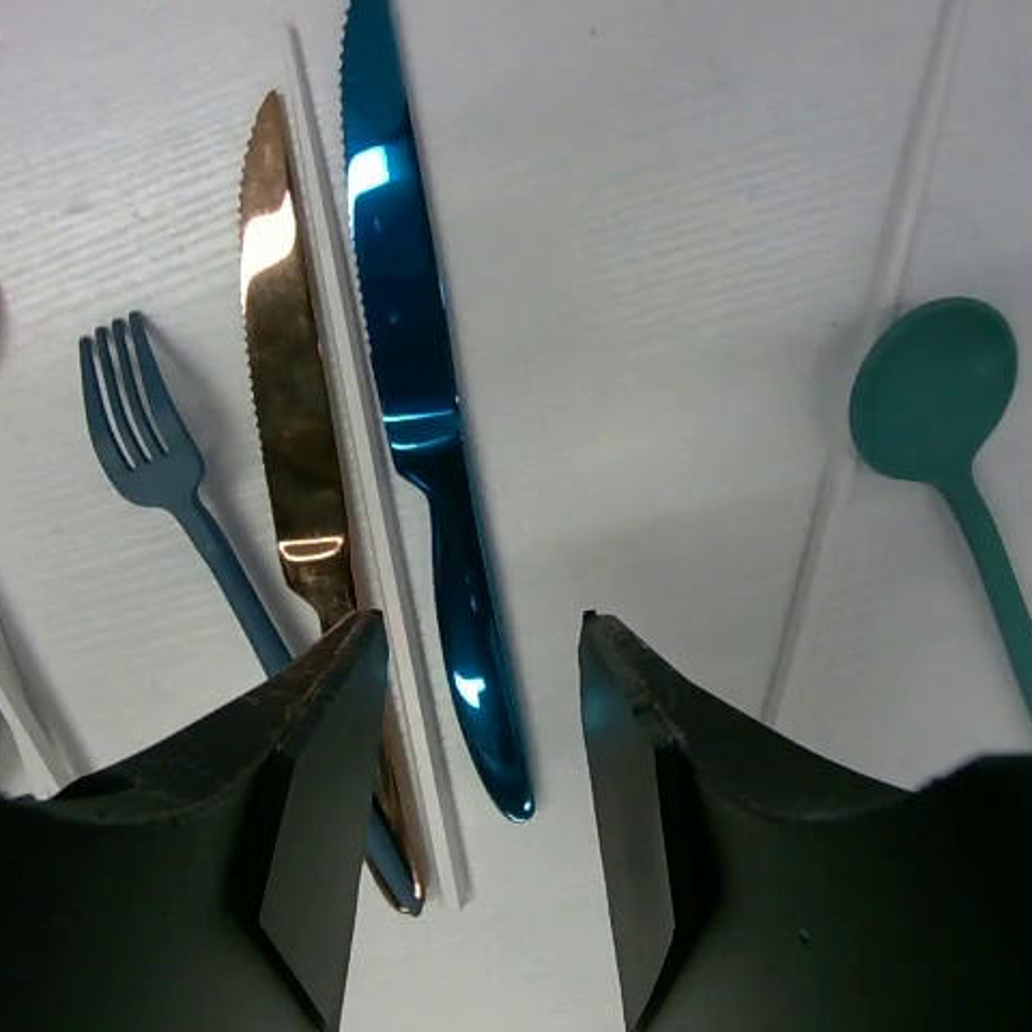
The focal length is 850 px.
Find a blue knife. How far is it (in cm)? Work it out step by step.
Position in the image: (388, 209)
Opposite edges: (384, 420), (458, 406)
Apparent size = √((458 - 384)² + (420 - 406)²) = 75 px
True size ≈ 1.8 cm
Distance = focal length · true size / apparent size = 850 · 1.8 / 75 = 20.4 cm
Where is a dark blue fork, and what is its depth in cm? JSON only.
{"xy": [145, 446], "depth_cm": 20.2}
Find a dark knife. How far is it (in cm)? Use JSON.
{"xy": [293, 407], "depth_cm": 20.9}
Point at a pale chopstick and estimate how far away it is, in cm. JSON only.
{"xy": [39, 751], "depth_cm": 23.4}
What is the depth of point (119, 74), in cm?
19.3
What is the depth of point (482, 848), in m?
0.24
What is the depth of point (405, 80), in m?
0.19
